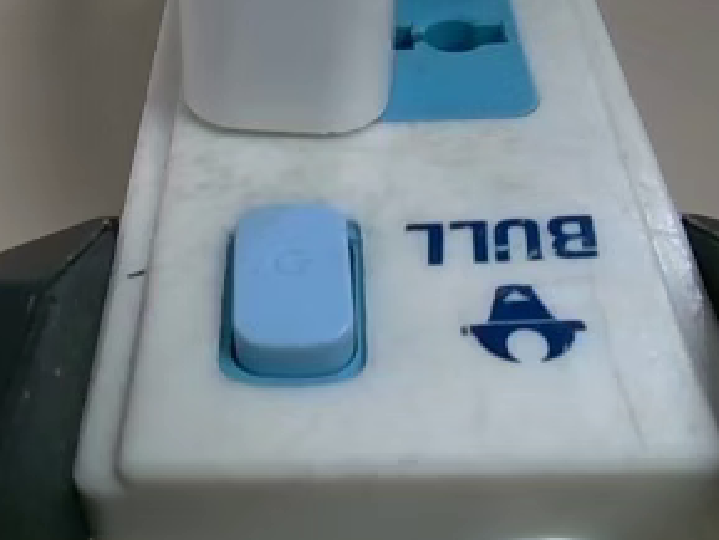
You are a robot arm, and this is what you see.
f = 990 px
Point column 481, row 215 is at a depth of 10.0 centimetres.
The camera depth at the power strip at column 548, row 329 is 9.0 centimetres.
From point column 143, row 162 to the power strip at column 548, row 329 it is 4.7 centimetres.
